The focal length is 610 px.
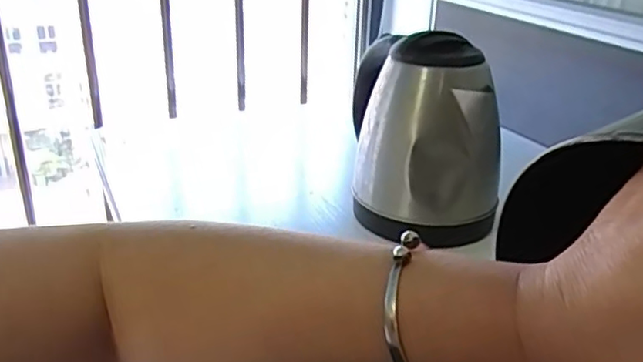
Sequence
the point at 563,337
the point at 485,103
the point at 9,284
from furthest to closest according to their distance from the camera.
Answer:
1. the point at 485,103
2. the point at 9,284
3. the point at 563,337

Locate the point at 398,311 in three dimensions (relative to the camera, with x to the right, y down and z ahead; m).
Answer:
(0.032, 0.054, 0.250)

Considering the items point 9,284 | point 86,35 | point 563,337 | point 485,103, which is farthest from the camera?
point 86,35

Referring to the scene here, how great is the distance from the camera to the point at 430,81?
0.573 metres

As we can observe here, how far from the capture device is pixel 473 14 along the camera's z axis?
101.4cm

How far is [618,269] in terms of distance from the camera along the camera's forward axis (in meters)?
0.203

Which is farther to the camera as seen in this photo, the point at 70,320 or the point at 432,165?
the point at 432,165

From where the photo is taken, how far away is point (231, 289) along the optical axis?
27.0 cm

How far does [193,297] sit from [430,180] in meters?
0.361

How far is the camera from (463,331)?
0.778 ft

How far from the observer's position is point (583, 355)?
0.692 ft

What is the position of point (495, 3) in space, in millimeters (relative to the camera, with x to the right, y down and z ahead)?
(279, -285, 976)

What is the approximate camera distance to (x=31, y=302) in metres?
0.263

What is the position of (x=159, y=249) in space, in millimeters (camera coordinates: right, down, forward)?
(-75, 32, 280)

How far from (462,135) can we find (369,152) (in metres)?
0.095

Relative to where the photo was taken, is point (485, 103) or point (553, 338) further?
point (485, 103)

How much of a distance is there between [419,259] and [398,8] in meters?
1.154

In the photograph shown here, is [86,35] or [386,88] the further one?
[86,35]

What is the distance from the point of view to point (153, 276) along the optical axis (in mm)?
277

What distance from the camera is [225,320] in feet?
0.890

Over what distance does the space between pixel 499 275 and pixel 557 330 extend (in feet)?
0.107

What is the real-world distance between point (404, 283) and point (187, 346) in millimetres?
104

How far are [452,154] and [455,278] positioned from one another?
0.347m
